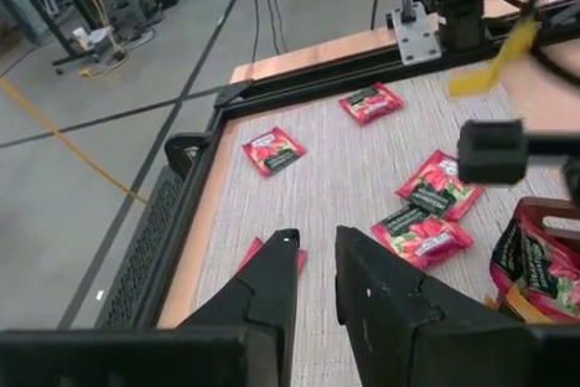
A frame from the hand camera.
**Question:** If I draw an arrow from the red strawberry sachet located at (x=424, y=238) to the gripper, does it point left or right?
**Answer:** left

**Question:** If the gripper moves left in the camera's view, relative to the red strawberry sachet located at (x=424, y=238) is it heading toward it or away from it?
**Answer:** away from it

